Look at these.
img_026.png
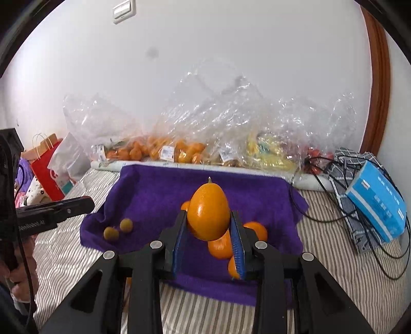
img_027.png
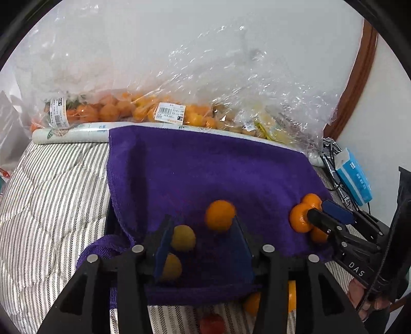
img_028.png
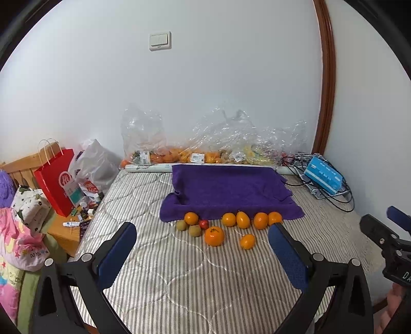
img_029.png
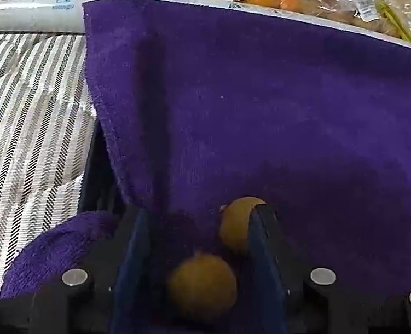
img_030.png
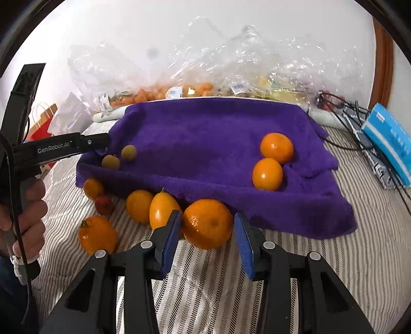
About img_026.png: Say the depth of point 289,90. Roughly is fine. 336mm
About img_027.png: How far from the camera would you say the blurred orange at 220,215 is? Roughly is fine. 148mm
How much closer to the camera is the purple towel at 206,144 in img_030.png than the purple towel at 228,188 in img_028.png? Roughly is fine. 270mm
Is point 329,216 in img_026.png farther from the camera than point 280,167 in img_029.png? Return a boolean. true
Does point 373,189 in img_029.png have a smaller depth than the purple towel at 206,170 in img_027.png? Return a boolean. true
